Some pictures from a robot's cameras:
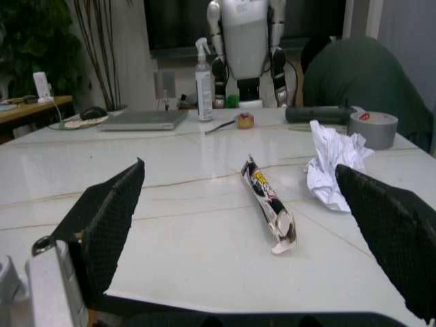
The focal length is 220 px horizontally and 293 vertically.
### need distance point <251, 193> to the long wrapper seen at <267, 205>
around 8.5 cm

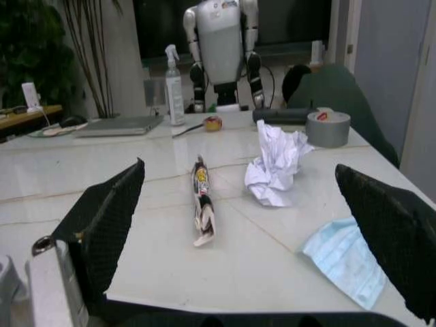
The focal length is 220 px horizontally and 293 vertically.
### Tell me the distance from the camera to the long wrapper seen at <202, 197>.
around 34.8 cm

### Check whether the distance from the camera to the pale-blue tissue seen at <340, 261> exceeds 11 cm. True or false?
true

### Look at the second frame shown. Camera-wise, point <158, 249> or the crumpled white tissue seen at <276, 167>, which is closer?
point <158, 249>

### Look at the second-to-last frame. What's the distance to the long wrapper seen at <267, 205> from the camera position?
around 34.1 cm

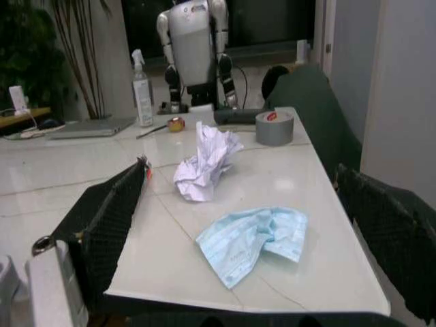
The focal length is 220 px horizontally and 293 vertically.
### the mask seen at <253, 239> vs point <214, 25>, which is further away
point <214, 25>

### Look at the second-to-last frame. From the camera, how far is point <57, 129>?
around 97.8 cm

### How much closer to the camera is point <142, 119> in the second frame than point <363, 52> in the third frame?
23.7 cm

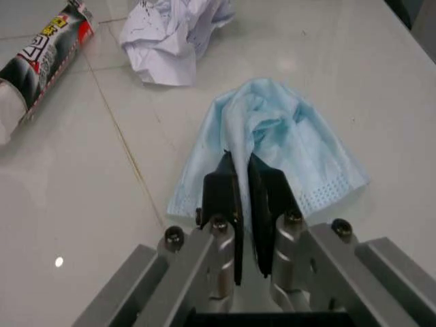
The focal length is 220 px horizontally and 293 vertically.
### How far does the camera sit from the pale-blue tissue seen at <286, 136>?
around 13.7 cm

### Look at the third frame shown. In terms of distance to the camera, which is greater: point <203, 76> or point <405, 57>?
point <203, 76>

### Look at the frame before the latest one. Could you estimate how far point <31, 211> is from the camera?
around 43.9 cm

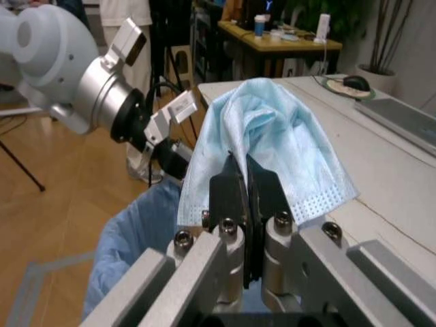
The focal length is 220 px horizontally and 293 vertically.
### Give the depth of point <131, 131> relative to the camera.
around 35.8 cm

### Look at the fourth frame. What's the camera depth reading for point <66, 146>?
around 16.7 cm

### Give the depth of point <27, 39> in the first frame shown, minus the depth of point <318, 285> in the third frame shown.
201.4 cm

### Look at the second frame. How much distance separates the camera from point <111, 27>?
around 265.1 cm

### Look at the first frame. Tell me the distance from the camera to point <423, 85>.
around 108.7 cm

